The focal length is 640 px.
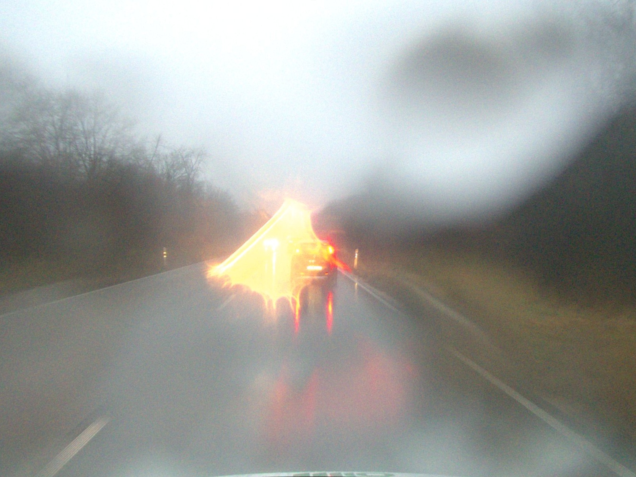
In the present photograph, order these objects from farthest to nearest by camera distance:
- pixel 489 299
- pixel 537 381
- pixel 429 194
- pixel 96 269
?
pixel 429 194, pixel 96 269, pixel 489 299, pixel 537 381

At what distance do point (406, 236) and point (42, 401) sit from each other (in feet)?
116

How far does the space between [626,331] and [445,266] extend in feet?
64.2

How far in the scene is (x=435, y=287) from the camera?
69.8 feet

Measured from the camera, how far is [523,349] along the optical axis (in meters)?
8.79

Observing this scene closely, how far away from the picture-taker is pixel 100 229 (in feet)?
111

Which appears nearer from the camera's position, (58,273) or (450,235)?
(58,273)

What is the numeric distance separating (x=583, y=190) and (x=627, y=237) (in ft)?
13.9

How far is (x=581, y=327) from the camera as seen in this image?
436 inches

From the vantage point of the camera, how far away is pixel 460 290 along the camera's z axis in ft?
68.8

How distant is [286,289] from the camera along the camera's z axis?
855 inches

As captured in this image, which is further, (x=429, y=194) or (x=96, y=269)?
(x=429, y=194)

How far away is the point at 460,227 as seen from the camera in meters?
33.1

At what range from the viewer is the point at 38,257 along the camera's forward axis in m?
24.5

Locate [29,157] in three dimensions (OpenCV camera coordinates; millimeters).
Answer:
(-11216, -3012, 24813)

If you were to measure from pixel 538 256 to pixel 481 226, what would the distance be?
7.94m

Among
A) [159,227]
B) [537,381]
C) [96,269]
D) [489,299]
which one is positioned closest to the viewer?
[537,381]

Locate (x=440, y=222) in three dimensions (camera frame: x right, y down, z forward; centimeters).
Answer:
(571, -73, 2996)

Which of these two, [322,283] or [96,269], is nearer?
[322,283]

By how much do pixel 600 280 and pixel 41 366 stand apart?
42.7 ft

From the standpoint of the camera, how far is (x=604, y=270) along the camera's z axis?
15.7m

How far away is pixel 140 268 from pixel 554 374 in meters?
29.9

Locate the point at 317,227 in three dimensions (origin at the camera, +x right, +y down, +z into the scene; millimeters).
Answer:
(-16, -356, 22139)
